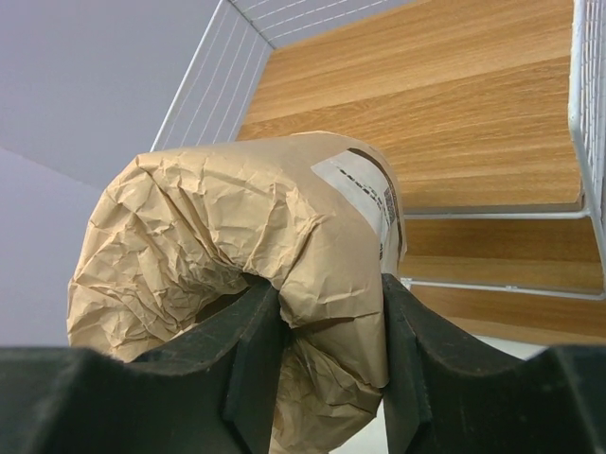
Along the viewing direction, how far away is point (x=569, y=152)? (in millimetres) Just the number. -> 196
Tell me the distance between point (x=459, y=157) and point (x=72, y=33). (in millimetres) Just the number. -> 601
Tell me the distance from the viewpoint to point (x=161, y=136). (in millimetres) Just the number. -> 345
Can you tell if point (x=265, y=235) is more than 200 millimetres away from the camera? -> No.
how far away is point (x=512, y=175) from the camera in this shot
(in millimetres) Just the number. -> 210
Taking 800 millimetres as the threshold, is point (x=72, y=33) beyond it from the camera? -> No.
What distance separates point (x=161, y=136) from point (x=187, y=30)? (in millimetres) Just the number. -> 317
